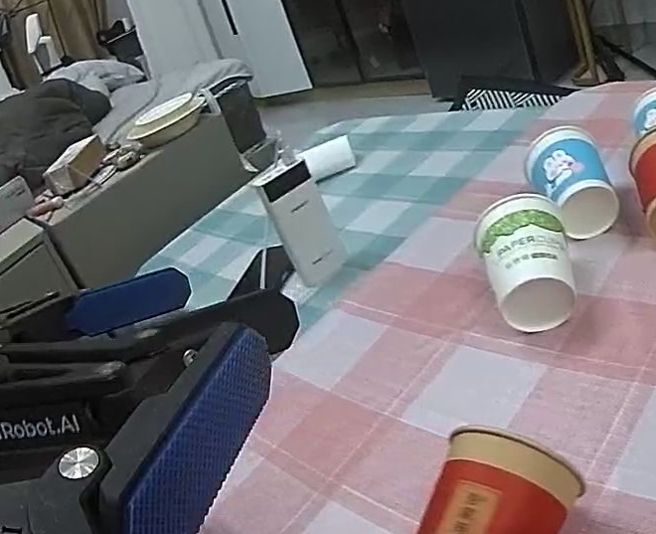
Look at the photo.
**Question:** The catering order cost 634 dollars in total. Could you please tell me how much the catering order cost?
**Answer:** The catering order cost 634 dollars.

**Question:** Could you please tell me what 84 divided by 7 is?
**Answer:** It is 12.

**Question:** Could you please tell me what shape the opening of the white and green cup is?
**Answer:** The opening of the white and green cup is round.

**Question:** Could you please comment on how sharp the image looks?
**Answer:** The image looks somewhat soft and grainy, with limited fine detail.

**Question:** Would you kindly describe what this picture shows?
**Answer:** A black and blue robotic gripper reaches over a table with a checked cloth, where several paper cups and a white box-shaped device sit, with a cluttered room behind.

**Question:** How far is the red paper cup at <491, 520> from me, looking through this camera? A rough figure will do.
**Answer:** About 23 cm

